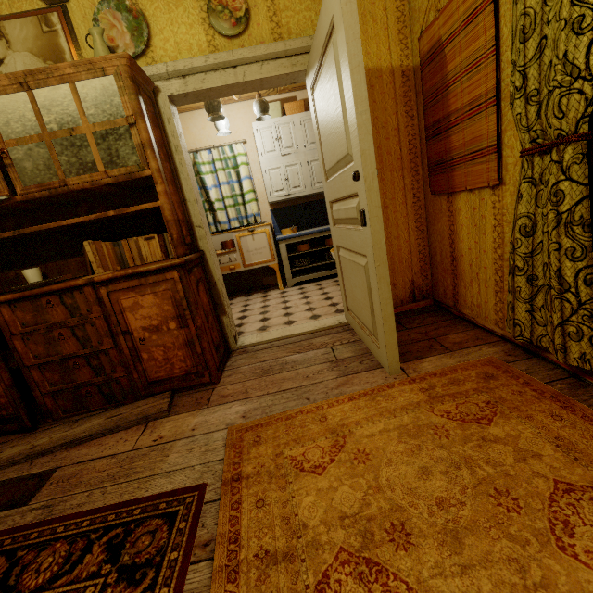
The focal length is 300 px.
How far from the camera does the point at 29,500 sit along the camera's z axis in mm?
1502

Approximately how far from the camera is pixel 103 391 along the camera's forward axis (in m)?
2.18

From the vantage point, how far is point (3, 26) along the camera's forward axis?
81.2 inches

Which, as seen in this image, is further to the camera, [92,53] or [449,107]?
[92,53]

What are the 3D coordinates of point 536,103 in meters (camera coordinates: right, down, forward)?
(1.08, -0.87, 1.33)

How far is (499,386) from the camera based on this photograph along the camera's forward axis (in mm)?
1559

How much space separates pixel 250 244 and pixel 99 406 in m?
2.93

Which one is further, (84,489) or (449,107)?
(449,107)

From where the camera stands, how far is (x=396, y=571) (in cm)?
88

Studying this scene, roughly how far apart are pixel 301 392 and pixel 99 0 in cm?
305

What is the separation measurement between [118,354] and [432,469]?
2.05 meters

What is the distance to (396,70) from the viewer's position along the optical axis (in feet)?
7.73

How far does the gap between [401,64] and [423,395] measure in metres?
2.49

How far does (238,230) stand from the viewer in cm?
445

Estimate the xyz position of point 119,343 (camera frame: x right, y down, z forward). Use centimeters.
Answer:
(-125, 33, 209)

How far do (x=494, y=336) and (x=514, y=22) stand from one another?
1.74 m

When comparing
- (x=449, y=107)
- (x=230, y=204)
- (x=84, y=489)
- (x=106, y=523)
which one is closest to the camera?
(x=106, y=523)

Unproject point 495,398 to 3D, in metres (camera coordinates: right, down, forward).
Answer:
(0.99, 0.51, 1.48)

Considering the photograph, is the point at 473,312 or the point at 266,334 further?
the point at 266,334

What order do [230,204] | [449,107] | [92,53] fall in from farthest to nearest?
[230,204] > [92,53] > [449,107]

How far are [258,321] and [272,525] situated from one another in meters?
2.46

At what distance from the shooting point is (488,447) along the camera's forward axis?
1.22m

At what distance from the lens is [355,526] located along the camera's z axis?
3.38 ft
